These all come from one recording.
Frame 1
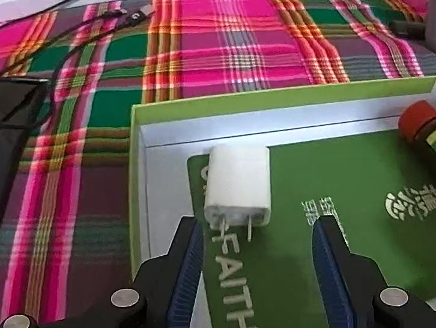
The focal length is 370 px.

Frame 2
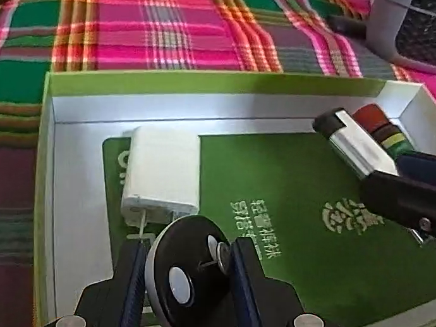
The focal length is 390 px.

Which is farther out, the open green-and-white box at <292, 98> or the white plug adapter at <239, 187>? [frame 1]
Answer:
For the open green-and-white box at <292, 98> versus the white plug adapter at <239, 187>, the deeper object is the open green-and-white box.
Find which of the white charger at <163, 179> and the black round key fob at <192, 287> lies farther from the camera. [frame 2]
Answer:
Measured from the camera, the farther of the white charger at <163, 179> and the black round key fob at <192, 287> is the white charger.
